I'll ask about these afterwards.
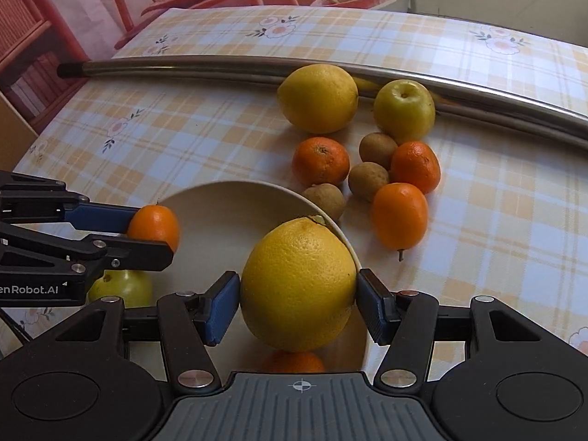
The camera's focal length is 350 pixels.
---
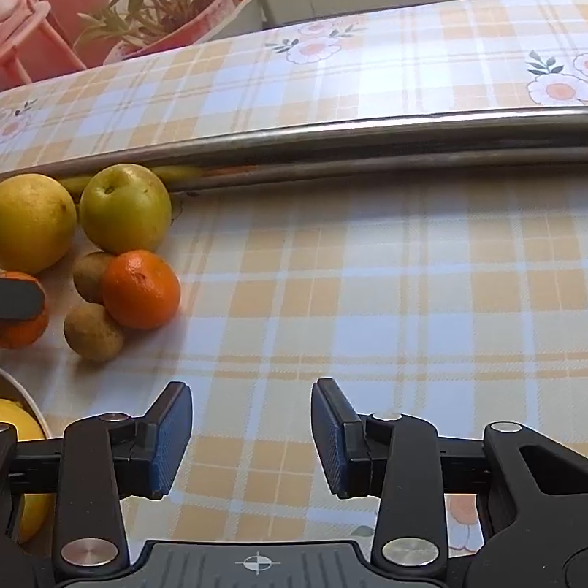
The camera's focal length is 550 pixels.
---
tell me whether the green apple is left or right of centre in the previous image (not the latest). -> Right.
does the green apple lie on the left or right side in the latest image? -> Left.
